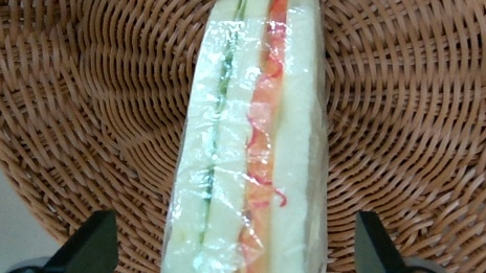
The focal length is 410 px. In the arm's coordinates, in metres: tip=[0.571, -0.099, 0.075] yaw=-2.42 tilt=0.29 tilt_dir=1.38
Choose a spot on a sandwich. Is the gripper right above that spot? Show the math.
Sandwich: at (252, 175)
Where the gripper would land: (239, 216)
Error right in the picture: about 0.009 m
Error up in the picture: about 0.029 m
Picture right, in the arm's axes = (cos(yaw), sin(yaw)) = (cos(-2.42), sin(-2.42)) = (-0.751, -0.661)
Picture up, in the arm's axes = (-sin(yaw), cos(yaw)) = (0.661, -0.751)
Move = error right * picture right + error up * picture up = 0.009 * (-0.751, -0.661) + 0.029 * (0.661, -0.751) = (0.012, -0.028) m
New position = tip + move = (0.571, -0.099) + (0.012, -0.028) = (0.583, -0.127) m
Distance to move = sqrt(0.012^2 + (-0.028)^2) = 0.030 m
Lined up (within 0.02 m)? 0.030 >= 0.02, so no
